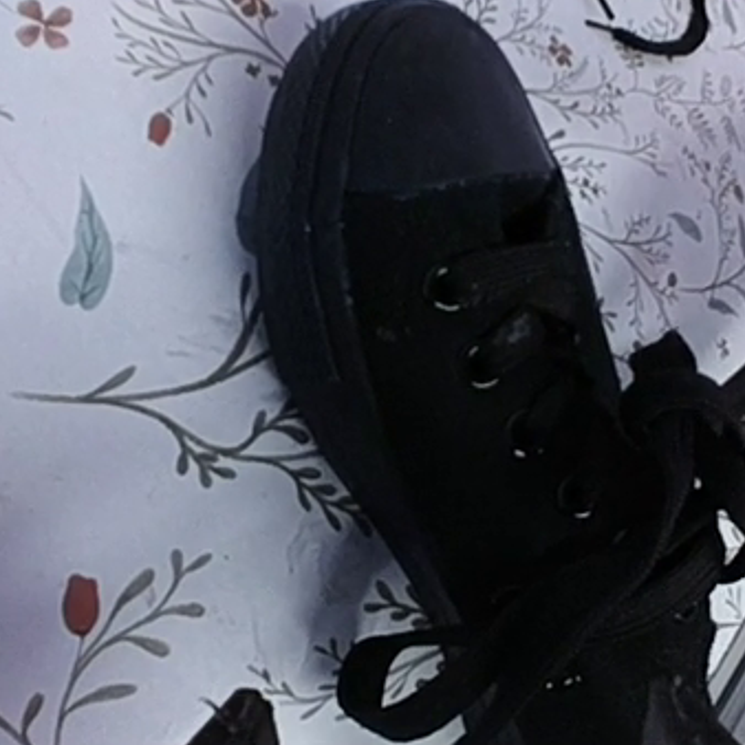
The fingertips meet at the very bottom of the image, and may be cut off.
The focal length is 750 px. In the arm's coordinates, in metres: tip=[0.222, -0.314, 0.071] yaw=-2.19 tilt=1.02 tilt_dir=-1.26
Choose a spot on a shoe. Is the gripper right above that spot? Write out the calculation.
Shoe: at (543, 497)
Where the gripper would land: (236, 669)
Offset right in the picture ~ 0.040 m
Offset up in the picture ~ 0.036 m
Picture right, in the arm's axes = (cos(yaw), sin(yaw)) = (cos(-2.19), sin(-2.19)) = (-0.580, -0.814)
Picture up, in the arm's axes = (-sin(yaw), cos(yaw)) = (0.814, -0.580)
Move = offset right * picture right + offset up * picture up = 0.040 * (-0.580, -0.814) + 0.036 * (0.814, -0.580) = (0.006, -0.053) m
Target = tip + move = (0.222, -0.314) + (0.006, -0.053) = (0.228, -0.367) m
Length of the move = sqrt(0.006**2 + (-0.053)**2) = 0.053 m
Lined up (within 0.02 m)? 0.053 >= 0.02, so no
